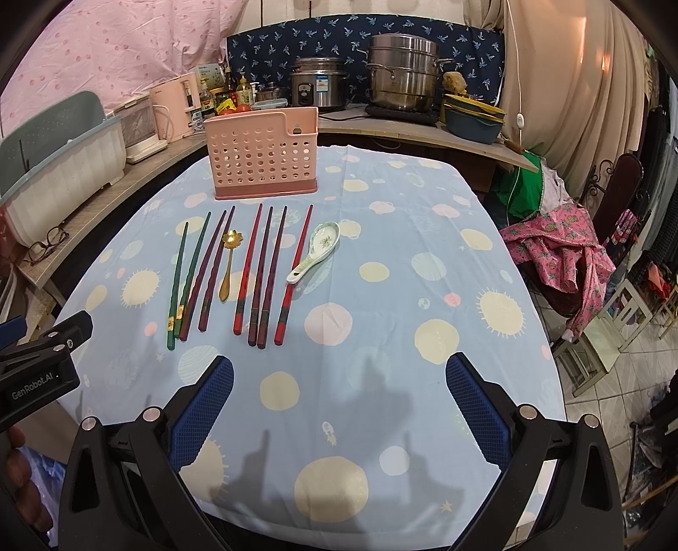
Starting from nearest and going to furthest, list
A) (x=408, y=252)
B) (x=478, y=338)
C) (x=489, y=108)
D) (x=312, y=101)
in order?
1. (x=478, y=338)
2. (x=408, y=252)
3. (x=489, y=108)
4. (x=312, y=101)

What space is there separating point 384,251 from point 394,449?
0.758 ft

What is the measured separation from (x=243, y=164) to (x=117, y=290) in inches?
11.02

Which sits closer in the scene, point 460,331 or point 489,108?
point 460,331

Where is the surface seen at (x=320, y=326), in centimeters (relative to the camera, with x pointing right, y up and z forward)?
(-2.0, -3.9, 25.0)

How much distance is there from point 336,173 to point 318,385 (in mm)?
421

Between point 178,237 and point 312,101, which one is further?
point 312,101

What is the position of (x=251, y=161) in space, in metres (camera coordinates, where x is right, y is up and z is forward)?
(-0.147, 0.202, 0.378)

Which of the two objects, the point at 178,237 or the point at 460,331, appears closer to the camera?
the point at 460,331

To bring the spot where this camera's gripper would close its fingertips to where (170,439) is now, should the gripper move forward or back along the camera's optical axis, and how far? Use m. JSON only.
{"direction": "back", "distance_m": 0.073}

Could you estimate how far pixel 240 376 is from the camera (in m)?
0.210

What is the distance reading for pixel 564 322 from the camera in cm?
94.6

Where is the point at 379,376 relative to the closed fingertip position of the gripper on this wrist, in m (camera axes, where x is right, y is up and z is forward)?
(0.032, -0.042, 0.085)

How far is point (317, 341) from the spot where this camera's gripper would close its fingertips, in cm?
11.2

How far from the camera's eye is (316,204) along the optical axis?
403 millimetres

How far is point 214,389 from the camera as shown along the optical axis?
0.295 ft

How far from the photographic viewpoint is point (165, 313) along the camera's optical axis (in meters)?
0.252

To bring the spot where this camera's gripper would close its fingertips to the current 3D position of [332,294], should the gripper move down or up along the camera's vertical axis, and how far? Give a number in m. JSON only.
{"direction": "up", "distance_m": 0.027}

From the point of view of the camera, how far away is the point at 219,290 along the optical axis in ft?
0.901

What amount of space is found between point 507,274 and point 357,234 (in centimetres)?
21.7

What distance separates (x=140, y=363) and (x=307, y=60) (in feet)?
3.827

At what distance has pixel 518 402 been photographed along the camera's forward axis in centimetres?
18.7

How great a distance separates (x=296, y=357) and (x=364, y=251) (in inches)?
6.32

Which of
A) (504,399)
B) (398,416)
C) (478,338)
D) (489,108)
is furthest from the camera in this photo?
(489,108)

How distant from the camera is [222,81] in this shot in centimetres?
102.4

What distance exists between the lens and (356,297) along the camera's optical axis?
0.274m

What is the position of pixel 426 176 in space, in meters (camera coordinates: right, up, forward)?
(0.186, 0.235, 0.516)
